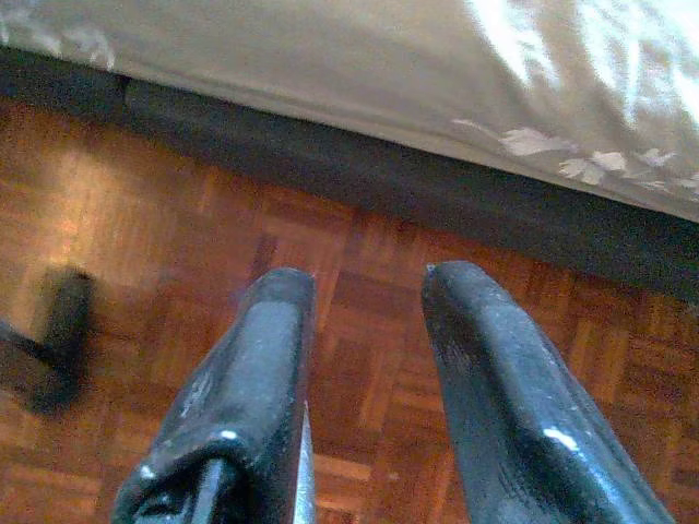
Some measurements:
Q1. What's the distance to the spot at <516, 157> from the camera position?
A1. 410 mm from the camera.

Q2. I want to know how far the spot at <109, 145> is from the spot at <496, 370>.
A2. My estimate is 728 mm.

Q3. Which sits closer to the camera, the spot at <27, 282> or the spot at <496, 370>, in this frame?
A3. The spot at <496, 370> is nearer.

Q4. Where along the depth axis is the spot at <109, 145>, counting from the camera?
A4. The camera is 652 mm from the spot at <109, 145>.

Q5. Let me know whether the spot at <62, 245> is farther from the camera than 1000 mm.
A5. No.

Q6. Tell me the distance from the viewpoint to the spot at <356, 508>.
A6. Looks like 750 mm.

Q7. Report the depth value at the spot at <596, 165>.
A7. It's about 391 mm away.

